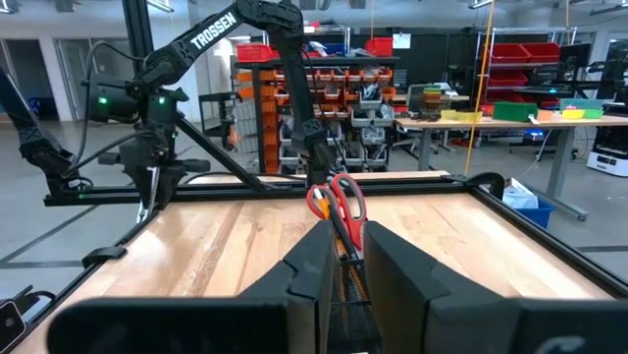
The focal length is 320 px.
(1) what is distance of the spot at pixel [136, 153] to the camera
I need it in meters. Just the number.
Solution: 0.52
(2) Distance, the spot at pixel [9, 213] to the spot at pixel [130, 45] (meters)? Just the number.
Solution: 3.15
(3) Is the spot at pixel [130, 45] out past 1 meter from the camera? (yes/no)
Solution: no
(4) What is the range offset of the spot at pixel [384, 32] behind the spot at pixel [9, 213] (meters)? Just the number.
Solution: 1.65
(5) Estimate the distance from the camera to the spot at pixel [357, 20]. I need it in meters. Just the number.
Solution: 4.63
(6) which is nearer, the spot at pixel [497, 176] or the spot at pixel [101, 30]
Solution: spot at pixel [497, 176]
